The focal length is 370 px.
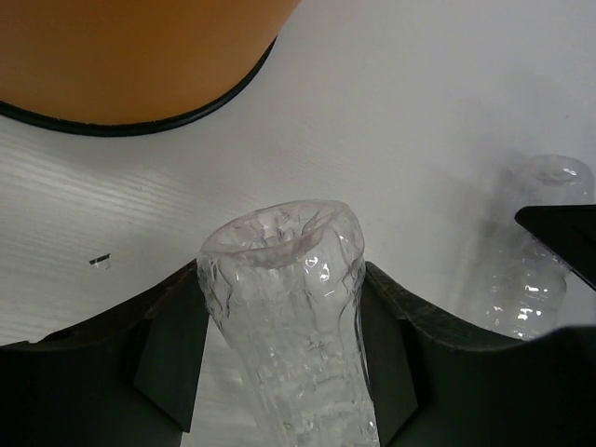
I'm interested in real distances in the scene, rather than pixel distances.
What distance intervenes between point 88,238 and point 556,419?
0.218 meters

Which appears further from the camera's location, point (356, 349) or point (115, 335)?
point (356, 349)

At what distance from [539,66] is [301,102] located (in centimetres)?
30.0

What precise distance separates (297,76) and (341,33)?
0.055 m

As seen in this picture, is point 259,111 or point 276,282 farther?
point 259,111

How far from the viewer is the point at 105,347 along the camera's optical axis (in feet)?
0.223

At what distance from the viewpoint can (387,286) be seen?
4.46 inches

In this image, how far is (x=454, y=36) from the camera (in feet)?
1.089

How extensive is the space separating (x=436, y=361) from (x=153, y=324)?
0.065 metres

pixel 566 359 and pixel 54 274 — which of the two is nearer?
pixel 566 359

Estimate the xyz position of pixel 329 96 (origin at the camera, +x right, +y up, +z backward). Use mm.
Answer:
(21, 98, -270)

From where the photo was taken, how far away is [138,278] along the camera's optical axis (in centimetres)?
21.1

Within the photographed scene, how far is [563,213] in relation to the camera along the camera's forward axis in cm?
26.3

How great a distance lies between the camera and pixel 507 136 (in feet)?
1.178

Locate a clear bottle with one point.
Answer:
(284, 297)

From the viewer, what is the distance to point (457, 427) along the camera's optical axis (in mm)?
64

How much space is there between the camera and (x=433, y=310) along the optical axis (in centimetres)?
9.4

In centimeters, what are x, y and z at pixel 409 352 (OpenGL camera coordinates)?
(2.5, -2.8, -8.2)
